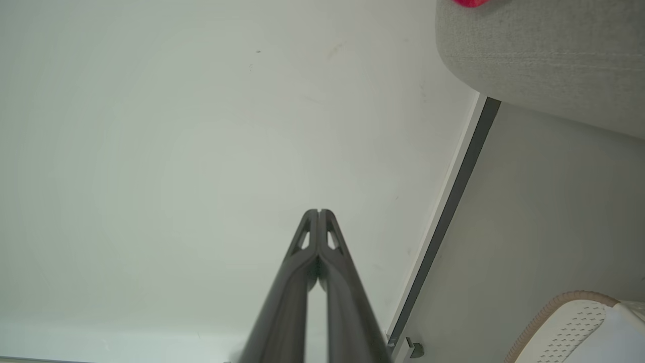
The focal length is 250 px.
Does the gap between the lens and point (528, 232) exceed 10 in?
Yes.
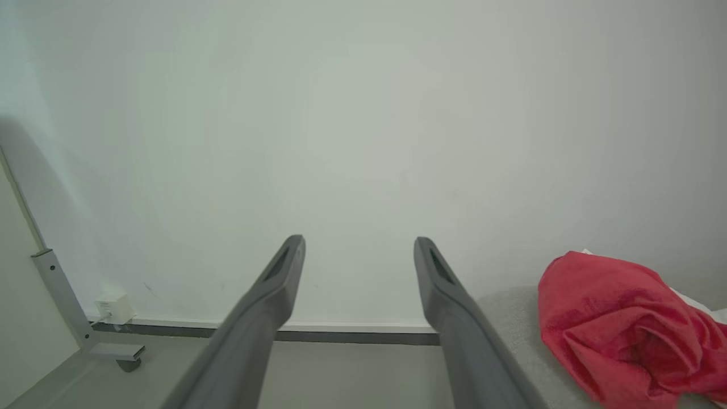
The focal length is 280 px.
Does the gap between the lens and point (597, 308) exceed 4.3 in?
Yes.
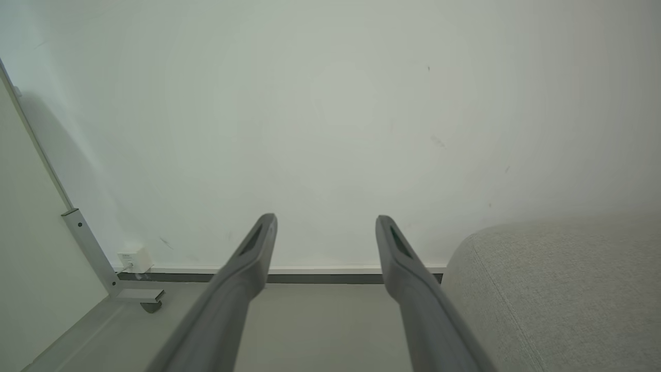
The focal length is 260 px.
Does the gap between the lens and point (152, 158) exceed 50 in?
No.
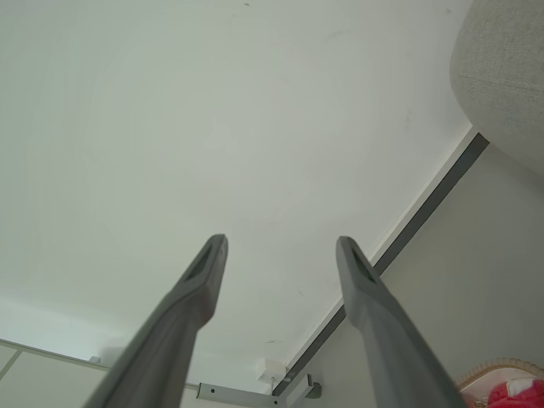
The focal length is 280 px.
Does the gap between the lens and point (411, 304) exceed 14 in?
Yes.
